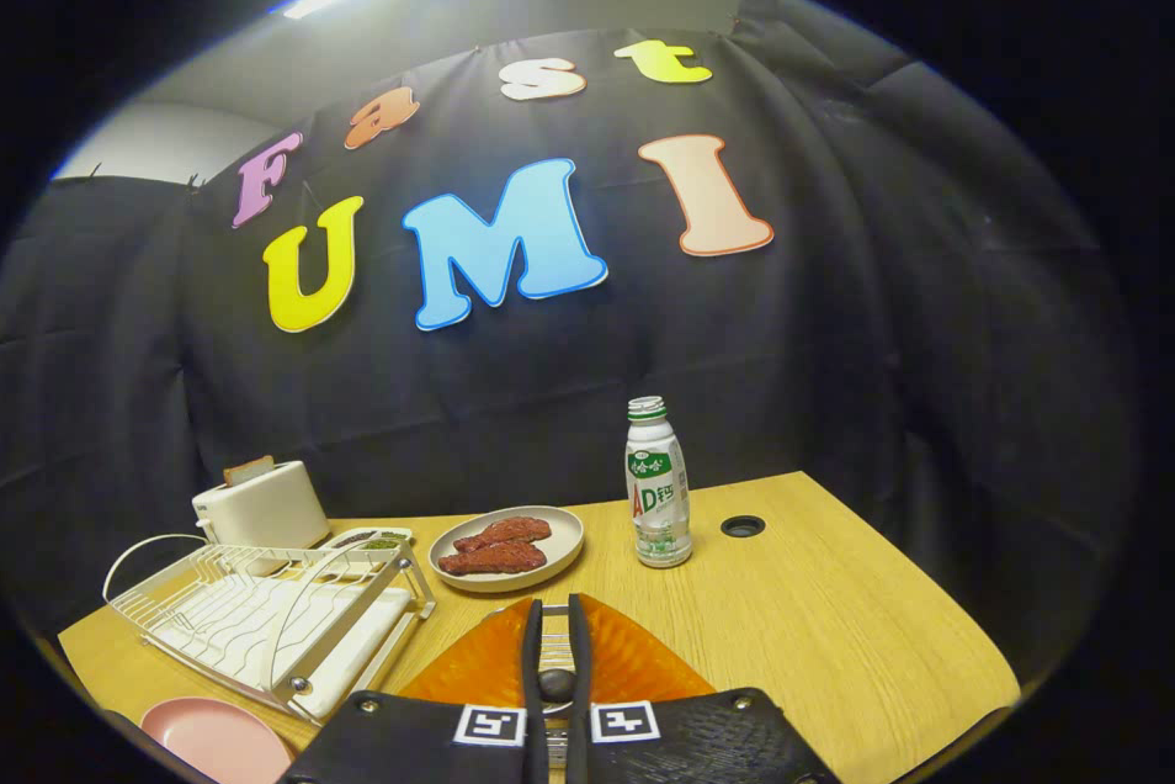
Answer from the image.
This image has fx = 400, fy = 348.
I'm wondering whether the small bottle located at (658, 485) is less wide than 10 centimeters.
Yes
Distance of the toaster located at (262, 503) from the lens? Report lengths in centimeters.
51.2 centimeters
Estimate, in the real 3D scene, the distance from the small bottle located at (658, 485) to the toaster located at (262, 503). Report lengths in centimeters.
58.8 centimeters
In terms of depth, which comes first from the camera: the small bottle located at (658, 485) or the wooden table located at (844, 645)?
The wooden table
